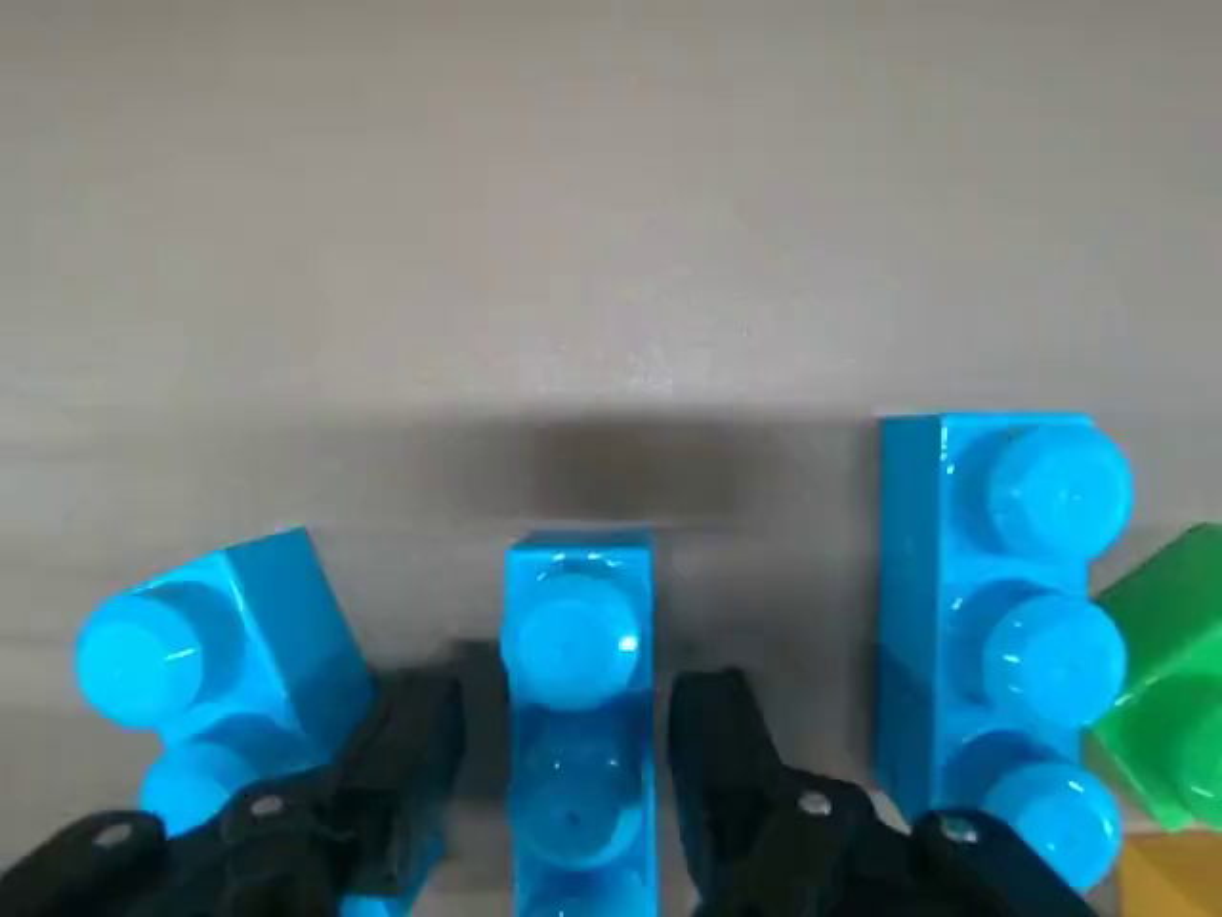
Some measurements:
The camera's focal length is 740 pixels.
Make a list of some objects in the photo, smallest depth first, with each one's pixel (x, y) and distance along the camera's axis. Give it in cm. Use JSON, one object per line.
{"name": "blue toy building block", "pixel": [995, 660], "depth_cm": 13.8}
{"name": "blue toy building block", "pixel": [577, 629], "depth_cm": 14.0}
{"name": "green toy building block", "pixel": [1161, 734], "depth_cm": 14.4}
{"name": "blue toy building block", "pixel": [245, 661], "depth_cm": 15.7}

